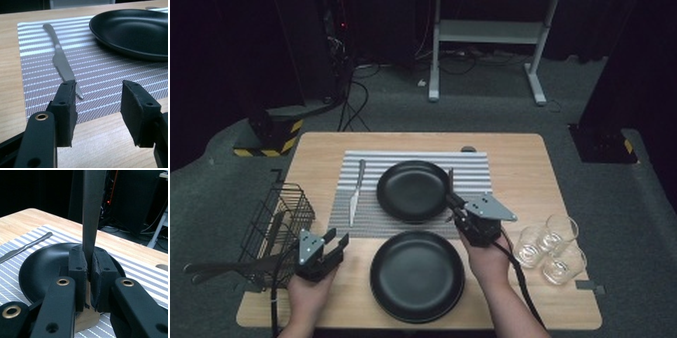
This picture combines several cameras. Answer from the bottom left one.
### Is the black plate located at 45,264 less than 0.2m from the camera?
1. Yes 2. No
2

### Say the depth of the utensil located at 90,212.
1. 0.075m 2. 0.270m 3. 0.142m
1

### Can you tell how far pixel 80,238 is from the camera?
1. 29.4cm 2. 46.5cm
2

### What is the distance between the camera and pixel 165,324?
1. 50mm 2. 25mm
1

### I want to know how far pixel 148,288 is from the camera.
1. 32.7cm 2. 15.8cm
1

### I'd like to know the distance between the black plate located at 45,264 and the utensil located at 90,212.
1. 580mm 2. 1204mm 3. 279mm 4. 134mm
3

